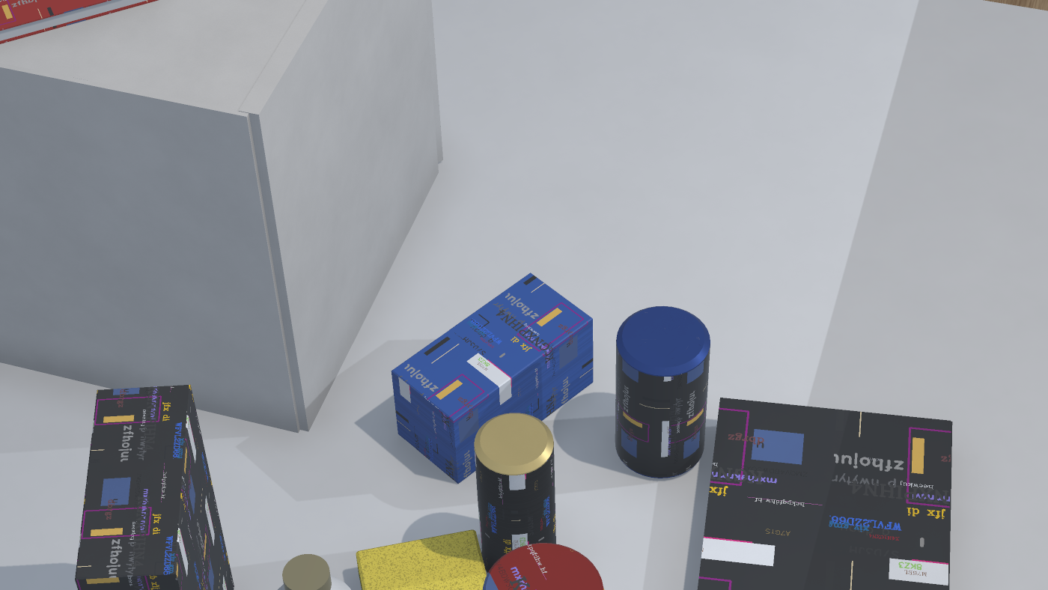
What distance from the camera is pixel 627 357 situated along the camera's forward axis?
144.5 cm

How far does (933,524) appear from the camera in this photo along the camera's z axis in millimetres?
1451

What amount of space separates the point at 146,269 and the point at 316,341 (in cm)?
13.9

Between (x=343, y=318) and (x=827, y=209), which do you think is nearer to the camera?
(x=343, y=318)

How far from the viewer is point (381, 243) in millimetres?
1640

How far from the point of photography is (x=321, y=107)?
1441 mm

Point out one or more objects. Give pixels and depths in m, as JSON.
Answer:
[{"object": "can", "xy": [661, 391], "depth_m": 1.447}]

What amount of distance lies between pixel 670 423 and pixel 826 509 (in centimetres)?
12.5

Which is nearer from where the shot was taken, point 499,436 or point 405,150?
point 499,436

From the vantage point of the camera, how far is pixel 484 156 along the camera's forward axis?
1767mm

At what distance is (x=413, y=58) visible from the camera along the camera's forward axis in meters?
1.621

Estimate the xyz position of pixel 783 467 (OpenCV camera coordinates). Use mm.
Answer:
(186, 124, 1489)

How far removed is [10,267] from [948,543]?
704 millimetres

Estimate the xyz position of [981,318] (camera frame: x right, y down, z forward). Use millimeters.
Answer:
(358, 18, 1624)

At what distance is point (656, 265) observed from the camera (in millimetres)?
1673

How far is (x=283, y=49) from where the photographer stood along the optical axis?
1.375 metres

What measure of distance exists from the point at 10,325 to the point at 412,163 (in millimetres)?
342

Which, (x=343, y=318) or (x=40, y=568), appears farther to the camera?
(x=343, y=318)
